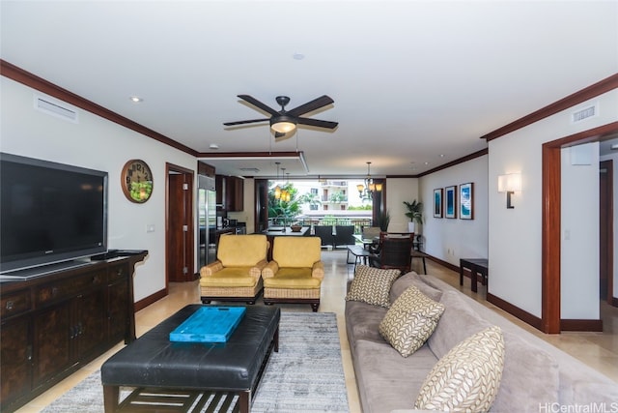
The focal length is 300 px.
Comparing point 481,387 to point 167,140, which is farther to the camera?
point 167,140

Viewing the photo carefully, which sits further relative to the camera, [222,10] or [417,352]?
[417,352]

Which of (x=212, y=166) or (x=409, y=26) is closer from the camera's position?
(x=409, y=26)

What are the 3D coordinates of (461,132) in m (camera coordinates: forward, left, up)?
(4.41, -2.26, 1.09)

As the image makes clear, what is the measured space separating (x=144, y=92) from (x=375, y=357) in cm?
310

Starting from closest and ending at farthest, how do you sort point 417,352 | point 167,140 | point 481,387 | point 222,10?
1. point 481,387
2. point 222,10
3. point 417,352
4. point 167,140

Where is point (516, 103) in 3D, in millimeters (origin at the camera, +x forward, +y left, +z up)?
(3180, -2222, 1098)

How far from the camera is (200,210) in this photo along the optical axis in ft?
19.5

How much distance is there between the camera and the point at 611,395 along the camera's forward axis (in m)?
1.05

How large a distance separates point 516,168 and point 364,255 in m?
2.89

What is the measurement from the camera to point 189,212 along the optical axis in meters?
5.64

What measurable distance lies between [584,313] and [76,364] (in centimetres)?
520

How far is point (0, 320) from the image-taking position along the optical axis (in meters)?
1.84

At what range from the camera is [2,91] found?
2332 mm

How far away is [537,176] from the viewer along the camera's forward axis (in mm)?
3545

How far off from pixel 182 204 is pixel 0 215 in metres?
3.58

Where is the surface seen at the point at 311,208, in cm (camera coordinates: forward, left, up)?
(1459, -12, -10)

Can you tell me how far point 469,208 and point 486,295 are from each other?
2.03 meters

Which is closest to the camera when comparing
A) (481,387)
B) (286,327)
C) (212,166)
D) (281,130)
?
(481,387)

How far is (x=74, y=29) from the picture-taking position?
1.88 meters

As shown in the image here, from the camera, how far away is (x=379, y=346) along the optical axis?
6.81ft

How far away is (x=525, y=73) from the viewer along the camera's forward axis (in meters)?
2.46

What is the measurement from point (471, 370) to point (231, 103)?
9.96ft
